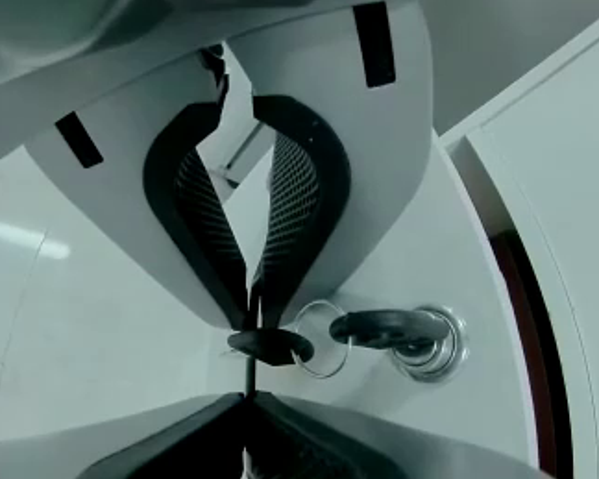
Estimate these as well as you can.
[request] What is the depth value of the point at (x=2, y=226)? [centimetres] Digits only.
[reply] 32.5
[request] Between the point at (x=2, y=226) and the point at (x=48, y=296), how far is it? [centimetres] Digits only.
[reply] 15.8
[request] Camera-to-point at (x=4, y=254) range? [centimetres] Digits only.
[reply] 31.6
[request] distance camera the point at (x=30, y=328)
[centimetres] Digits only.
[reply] 31.3
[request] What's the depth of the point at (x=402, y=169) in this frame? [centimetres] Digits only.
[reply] 8.0
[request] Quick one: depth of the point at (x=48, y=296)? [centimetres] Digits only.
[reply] 35.5
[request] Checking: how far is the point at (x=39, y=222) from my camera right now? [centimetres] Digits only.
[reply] 37.9
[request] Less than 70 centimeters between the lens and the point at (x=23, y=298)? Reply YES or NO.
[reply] YES
